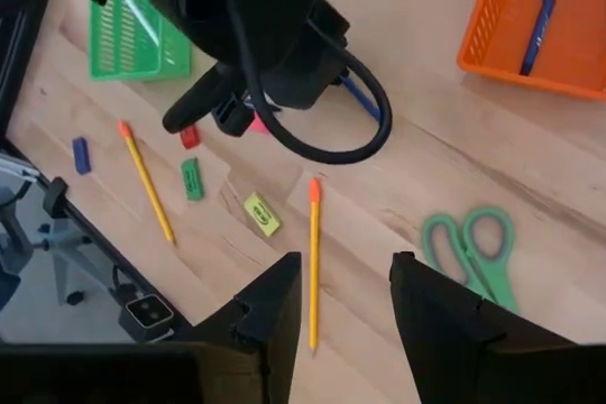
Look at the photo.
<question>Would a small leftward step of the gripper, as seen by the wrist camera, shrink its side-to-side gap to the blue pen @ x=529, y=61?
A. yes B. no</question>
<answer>B.</answer>
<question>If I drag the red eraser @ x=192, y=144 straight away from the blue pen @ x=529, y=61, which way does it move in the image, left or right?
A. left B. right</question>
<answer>A.</answer>
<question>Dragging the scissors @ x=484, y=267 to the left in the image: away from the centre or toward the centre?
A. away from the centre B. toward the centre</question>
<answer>B.</answer>
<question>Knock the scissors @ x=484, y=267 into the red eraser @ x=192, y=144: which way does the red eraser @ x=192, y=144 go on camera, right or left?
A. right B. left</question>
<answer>B.</answer>
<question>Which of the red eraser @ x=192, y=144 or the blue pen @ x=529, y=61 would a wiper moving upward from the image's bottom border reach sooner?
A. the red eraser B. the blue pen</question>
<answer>A.</answer>
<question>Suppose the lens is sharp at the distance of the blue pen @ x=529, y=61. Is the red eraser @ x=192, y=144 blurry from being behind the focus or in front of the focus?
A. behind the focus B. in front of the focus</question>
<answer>A.</answer>
